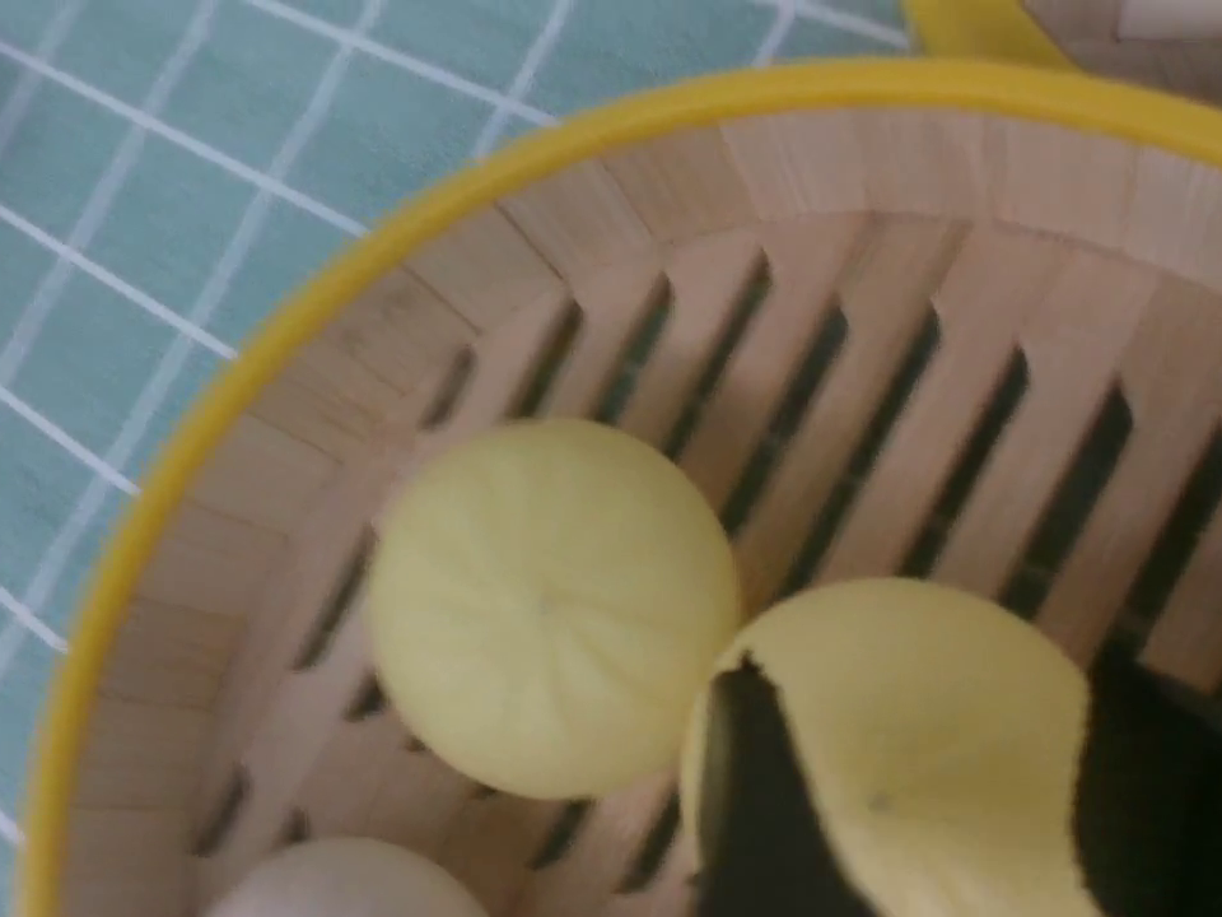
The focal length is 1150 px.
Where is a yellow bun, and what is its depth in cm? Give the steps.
Pixel: (554, 581)
Edge pixels: (466, 773), (625, 434)
Apparent size = √((625 − 466)² + (773 − 434)²) = 374 px
Real size ≈ 5.4 cm
Distance = focal length × real size ÷ apparent size = 1150 × 5.4 ÷ 374 = 16.6 cm
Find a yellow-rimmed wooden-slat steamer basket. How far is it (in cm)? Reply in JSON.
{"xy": [876, 271], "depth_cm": 18.1}
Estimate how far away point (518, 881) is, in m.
0.185
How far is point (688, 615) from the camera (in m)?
0.160
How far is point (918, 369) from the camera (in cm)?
17.9
